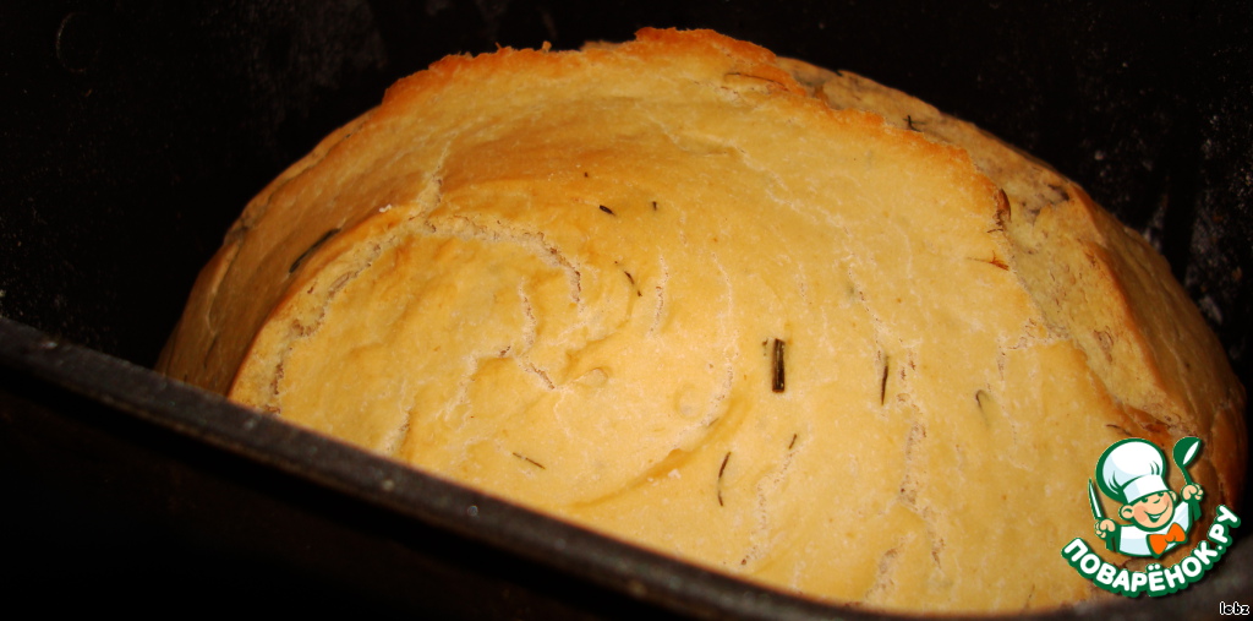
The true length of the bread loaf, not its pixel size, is 170 millimeters.
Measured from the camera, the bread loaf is 161 millimeters away.
